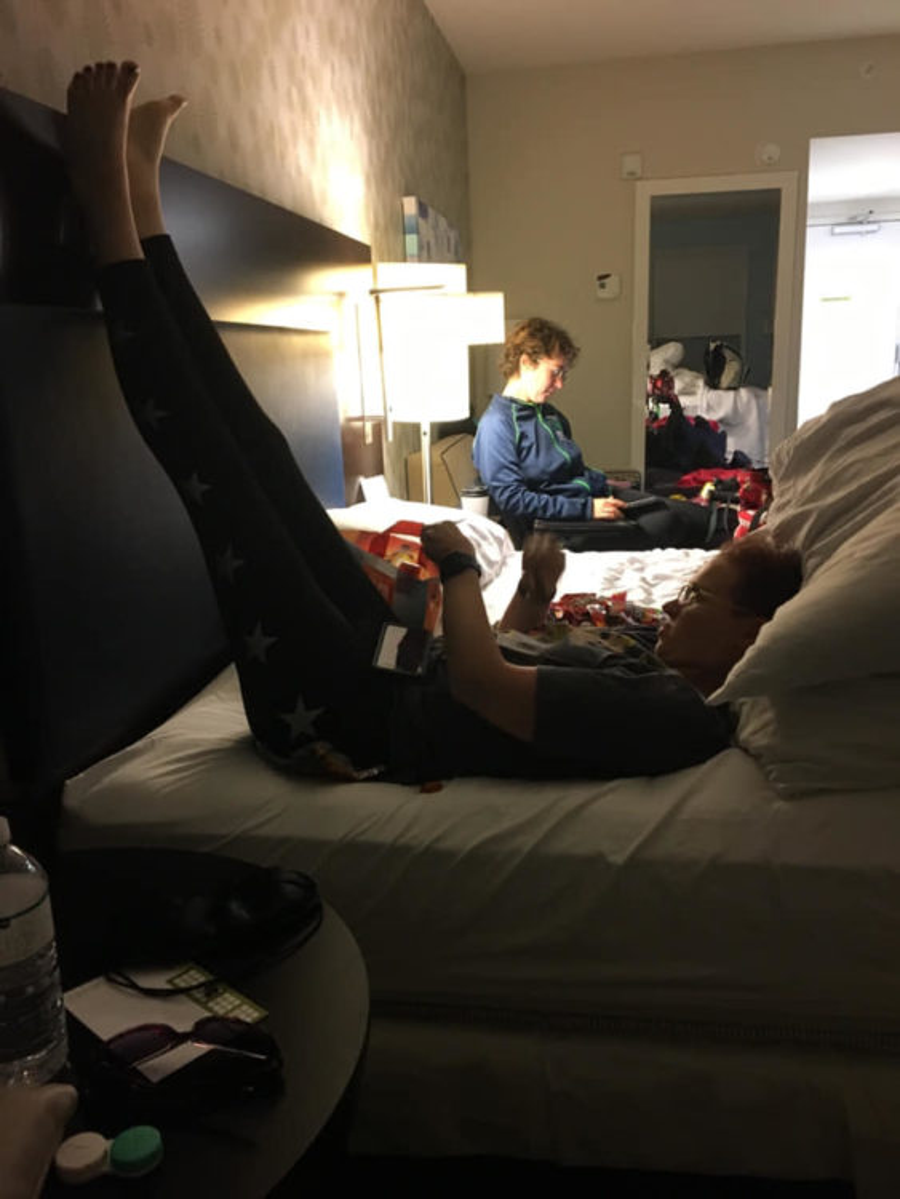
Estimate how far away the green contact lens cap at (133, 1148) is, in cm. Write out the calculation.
Endpoints: (109, 1151), (163, 1151)
Real span ≈ 3.6 cm
Span in pixels = 163 - 109 = 54 px
Focal length ≈ 960 px
Depth = focal length * real span / span in pixels = 960 * 3.6 / 54 = 64.0 cm
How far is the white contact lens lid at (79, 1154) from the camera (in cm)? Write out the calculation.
Endpoints: (54, 1158), (109, 1157)
Real span ≈ 3.5 cm
Span in pixels = sqrt((109 - 54)^2 + (1158 - 1157)^2) = 55 px
Depth = focal length * real span / span in pixels = 960 * 3.5 / 55 = 61.1 cm
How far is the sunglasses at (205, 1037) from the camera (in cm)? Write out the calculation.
Endpoints: (106, 1044), (274, 1040)
Real span ≈ 12.9 cm
Span in pixels = sqrt((274 - 106)^2 + (1044 - 1040)^2) = 168 px
Depth = focal length * real span / span in pixels = 960 * 12.9 / 168 = 73.7 cm
